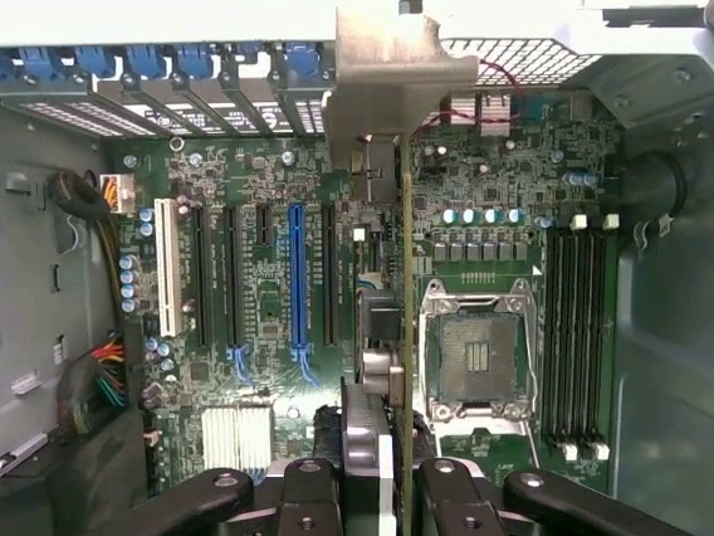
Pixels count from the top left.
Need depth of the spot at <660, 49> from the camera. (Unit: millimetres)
182
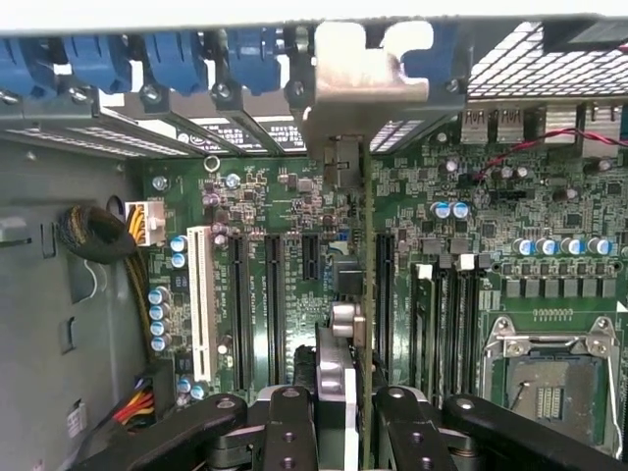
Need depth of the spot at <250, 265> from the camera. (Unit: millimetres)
220
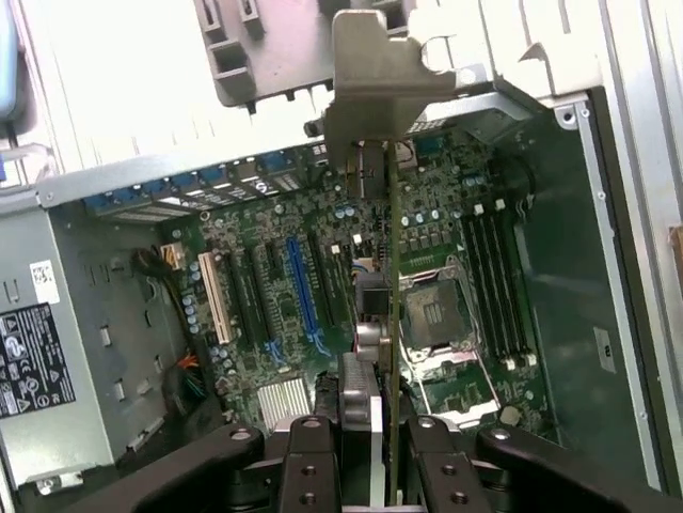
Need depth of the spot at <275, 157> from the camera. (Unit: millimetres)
280
